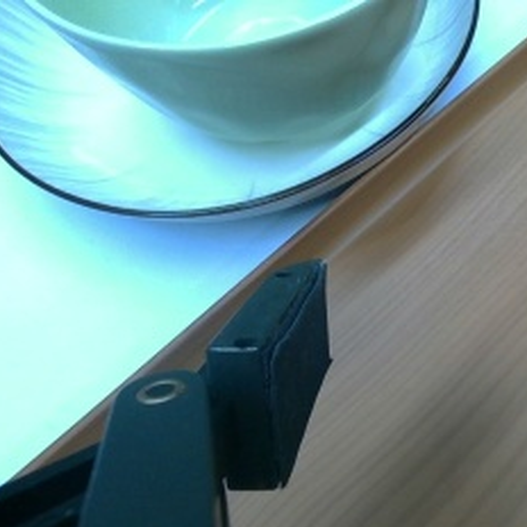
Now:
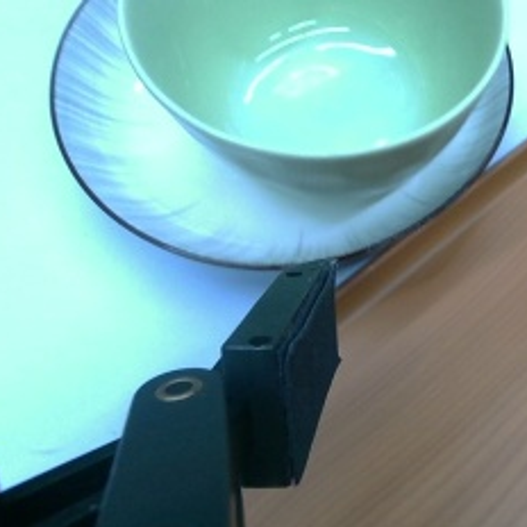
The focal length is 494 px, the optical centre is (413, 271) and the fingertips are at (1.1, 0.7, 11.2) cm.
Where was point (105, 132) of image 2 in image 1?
[28, 100]
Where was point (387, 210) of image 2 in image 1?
[344, 149]
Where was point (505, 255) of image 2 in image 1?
[491, 187]
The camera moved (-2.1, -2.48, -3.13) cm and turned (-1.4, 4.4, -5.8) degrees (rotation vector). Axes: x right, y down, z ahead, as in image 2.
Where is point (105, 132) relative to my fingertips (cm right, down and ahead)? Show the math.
Same point in image 1: (28, 100)
Lens distortion: small
With the camera's turn undone = (28, 100) rotated by (1.4, -4.4, 5.8) degrees = (-19, 31)
Parallax in x = -19 - 105 = -124 px
Pixels from centre = -19 - 413 = -432 px
Depth = (focal length × move right - pixels from centre × move ahead) / parallax = (494 × (-2.1) - (-432) × (-3.13)) / (-124) = (-1037.4 - 1352.16) / (-124) = -2389.56 / (-124) = 19.3 cm
Right of the camera ≈ -12.2 cm
Down from the camera ≈ -5.5 cm
From the fingertips = (right, down, depth) - fingertips = (-12.2, -5.5, 19.3) - (1.1, 0.7, 11.2) = (-13.3, -6.2, 8.1) cm
Between the fingers? no
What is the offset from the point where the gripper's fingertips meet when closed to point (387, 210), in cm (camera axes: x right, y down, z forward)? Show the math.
Same point in image 1: (344, 149)
Lens distortion: small
With the camera's turn undone = (344, 149) rotated by (1.4, -4.4, 5.8) degrees = (318, 126)
Parallax in y = 126 - 210 = -84 px
Pixels from centre = 126 - 271 = -145 px
Depth = (focal length × move down - pixels from centre × move ahead) / parallax = (494 × (-2.48) - (-145) × (-3.13)) / (-84) = (-1225.12 - 453.85) / (-84) = -1678.97 / (-84) = 20.0 cm
Right of the camera = (x - centre x) × depth / focal length = (387 - 413) × 20.0 / 494 = -1.1 cm
Down from the camera = (y - centre y) × depth / focal length = (210 - 271) × 20.0 / 494 = -2.5 cm
From the fingertips = (right, down, depth) - fingertips = (-1.1, -2.5, 20.0) - (1.1, 0.7, 11.2) = (-2.2, -3.2, 8.8) cm
Between the fingers? no
